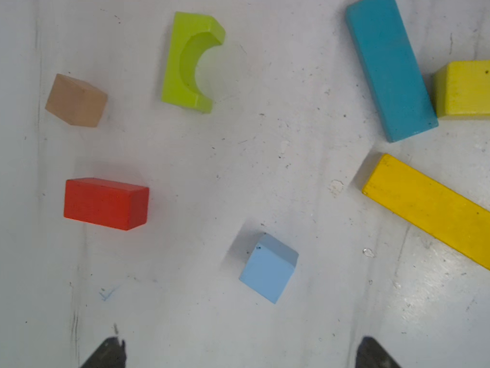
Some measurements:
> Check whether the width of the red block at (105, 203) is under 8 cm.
Yes
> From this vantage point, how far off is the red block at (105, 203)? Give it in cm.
Roughly 24.7 cm from the viewpoint.
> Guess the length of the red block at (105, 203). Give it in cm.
Around 6.5 cm long.
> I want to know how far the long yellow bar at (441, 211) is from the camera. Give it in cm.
I'd estimate 20.5 cm.
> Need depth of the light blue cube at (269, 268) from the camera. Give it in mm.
I'd estimate 218 mm.
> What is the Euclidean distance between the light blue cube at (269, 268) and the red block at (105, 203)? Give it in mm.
~131 mm
